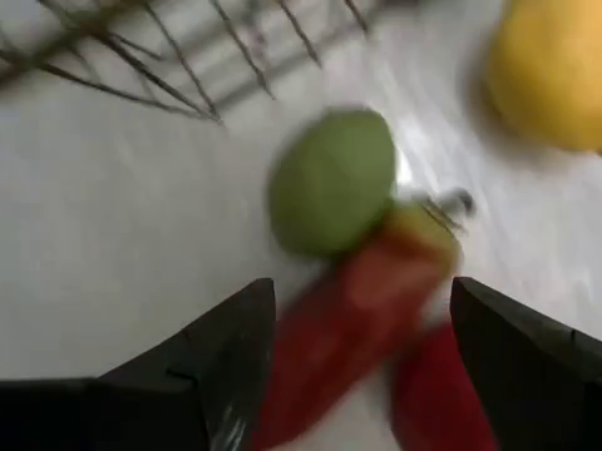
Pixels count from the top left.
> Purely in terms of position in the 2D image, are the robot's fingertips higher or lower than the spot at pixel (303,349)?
The robot's fingertips are higher in the 2D image.
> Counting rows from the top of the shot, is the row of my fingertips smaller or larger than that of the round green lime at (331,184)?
The row number is larger for the fingertips.
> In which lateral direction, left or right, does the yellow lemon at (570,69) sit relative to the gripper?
Should be right.
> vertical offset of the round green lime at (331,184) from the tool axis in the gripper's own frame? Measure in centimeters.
The gripper's vertical error to the round green lime at (331,184), expressed in its own frame, is 2.1 cm up.
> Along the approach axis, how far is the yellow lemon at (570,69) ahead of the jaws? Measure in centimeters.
Roughly 5.4 cm.
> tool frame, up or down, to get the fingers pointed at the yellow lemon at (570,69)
In the tool frame, pointing straight at the yellow lemon at (570,69) requires the gripper to move up.
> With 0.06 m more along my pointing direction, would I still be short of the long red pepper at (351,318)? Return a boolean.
false
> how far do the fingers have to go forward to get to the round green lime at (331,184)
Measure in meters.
The round green lime at (331,184) is 0.039 m ahead.
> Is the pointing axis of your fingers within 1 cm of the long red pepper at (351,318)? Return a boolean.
false
